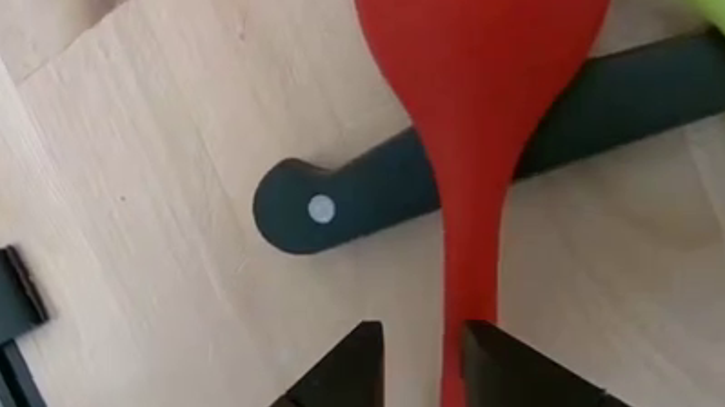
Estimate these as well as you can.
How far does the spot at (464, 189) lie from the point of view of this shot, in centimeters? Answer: 9.5 cm
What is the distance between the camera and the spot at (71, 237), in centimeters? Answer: 16.0 cm
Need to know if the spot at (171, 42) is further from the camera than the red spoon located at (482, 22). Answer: Yes
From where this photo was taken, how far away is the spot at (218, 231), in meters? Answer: 0.142 m
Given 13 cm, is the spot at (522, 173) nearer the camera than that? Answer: Yes
